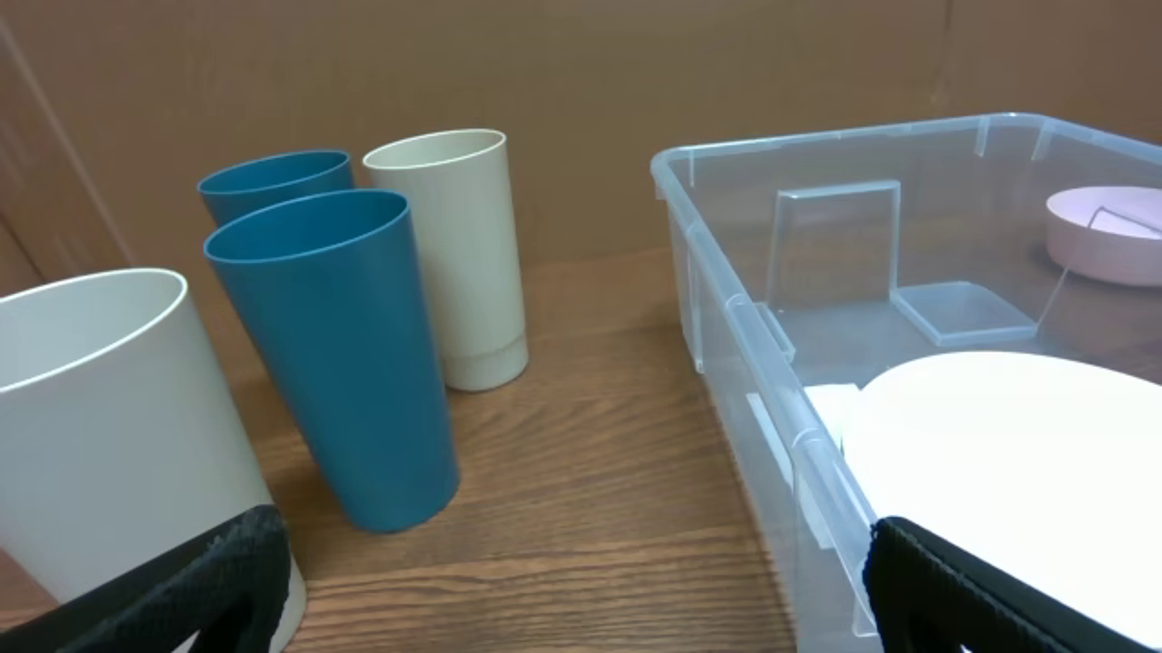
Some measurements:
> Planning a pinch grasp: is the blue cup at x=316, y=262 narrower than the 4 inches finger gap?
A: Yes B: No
A: Yes
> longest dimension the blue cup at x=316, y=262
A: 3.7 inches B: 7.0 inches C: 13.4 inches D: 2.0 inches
B: 7.0 inches
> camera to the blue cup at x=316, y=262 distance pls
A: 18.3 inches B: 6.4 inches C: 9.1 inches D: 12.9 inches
C: 9.1 inches
